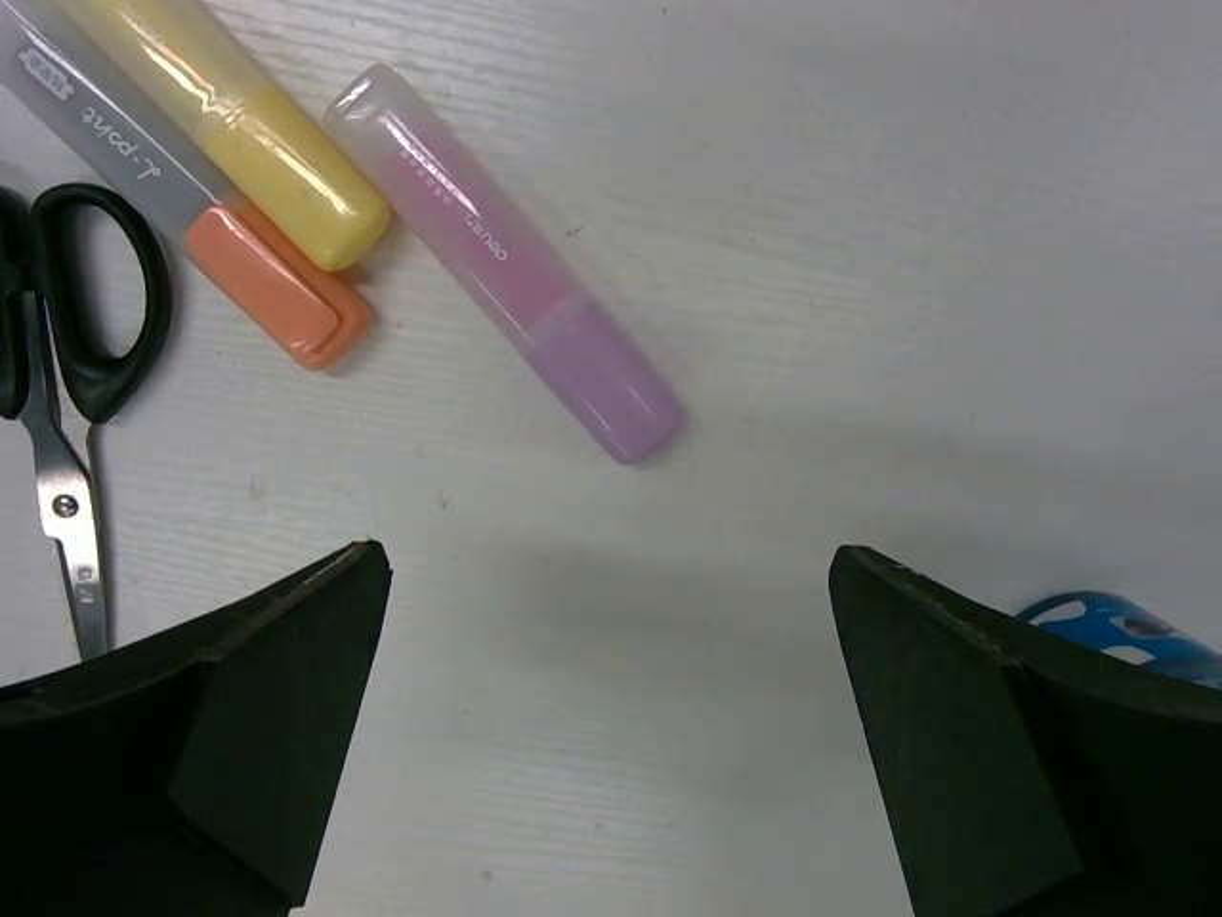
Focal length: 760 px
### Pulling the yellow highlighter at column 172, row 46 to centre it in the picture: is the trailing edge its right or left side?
Left

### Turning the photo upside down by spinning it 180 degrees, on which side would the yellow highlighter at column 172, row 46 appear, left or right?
Right

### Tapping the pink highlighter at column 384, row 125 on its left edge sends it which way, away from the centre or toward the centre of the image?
Toward the centre

